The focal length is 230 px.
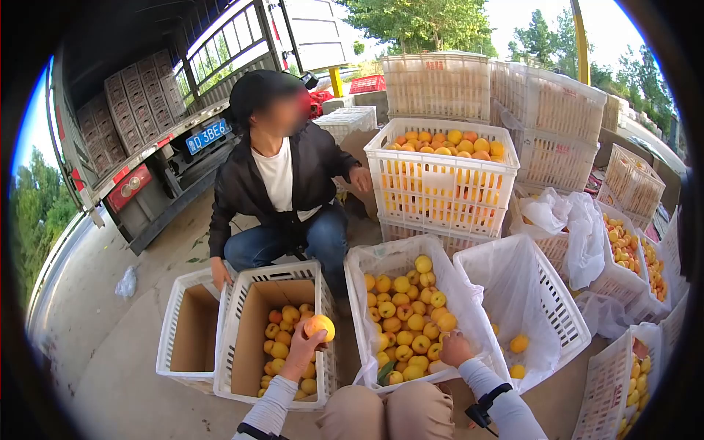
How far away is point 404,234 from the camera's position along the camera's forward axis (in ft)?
2.926

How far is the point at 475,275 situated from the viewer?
0.731m

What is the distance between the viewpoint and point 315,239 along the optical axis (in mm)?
678

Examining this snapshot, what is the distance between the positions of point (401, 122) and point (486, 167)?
0.474 meters

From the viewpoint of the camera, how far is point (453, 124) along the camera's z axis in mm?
781

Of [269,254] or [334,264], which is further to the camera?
[269,254]

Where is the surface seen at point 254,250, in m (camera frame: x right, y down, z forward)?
(-0.360, 0.089, 0.768)

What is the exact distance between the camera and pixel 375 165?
725mm

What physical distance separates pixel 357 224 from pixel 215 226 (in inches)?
31.72

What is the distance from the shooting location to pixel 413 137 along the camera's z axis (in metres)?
0.861

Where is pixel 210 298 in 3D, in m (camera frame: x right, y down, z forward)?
(-0.674, 0.340, 0.868)

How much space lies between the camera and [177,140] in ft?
3.791

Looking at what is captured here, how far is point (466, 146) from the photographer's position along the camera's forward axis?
71.8 cm

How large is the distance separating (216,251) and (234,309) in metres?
0.226

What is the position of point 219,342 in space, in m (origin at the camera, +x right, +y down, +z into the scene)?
(-0.429, 0.371, 0.558)

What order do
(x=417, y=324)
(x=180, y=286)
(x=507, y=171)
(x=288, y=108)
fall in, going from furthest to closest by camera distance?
(x=180, y=286)
(x=417, y=324)
(x=288, y=108)
(x=507, y=171)

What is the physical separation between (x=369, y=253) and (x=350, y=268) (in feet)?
0.281

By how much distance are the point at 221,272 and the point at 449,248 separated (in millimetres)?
883

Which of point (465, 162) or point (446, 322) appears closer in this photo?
point (465, 162)

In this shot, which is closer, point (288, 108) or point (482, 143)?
point (288, 108)

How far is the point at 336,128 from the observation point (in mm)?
1243

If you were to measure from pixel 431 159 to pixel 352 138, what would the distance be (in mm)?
677

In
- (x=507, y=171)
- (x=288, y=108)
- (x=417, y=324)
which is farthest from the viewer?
(x=417, y=324)
